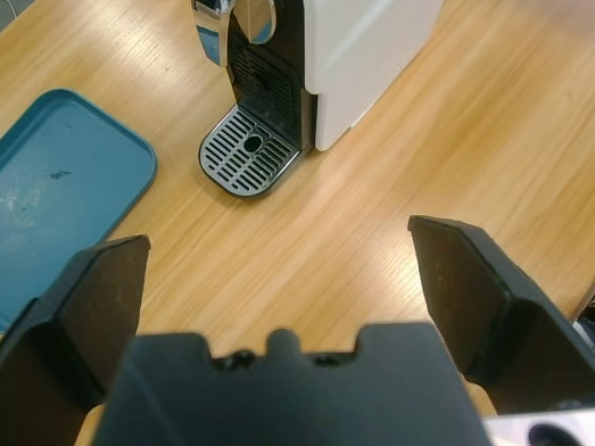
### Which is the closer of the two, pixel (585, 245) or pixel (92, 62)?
pixel (585, 245)

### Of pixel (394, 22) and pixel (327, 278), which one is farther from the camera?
pixel (327, 278)

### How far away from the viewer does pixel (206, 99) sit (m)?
0.381

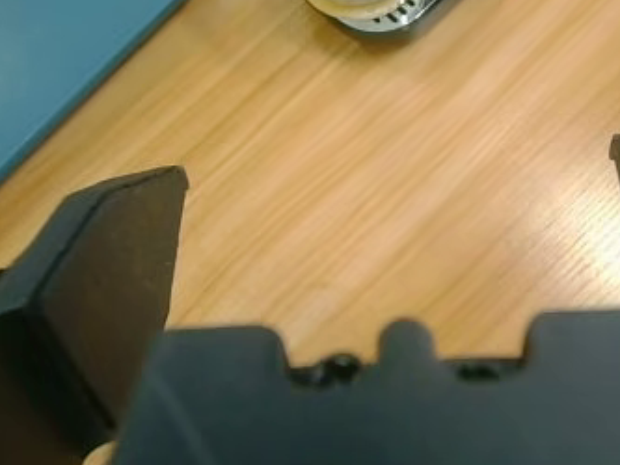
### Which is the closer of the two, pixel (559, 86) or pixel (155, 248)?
pixel (155, 248)

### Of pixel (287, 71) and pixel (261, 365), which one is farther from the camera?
pixel (287, 71)

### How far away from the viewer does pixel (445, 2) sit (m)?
0.266

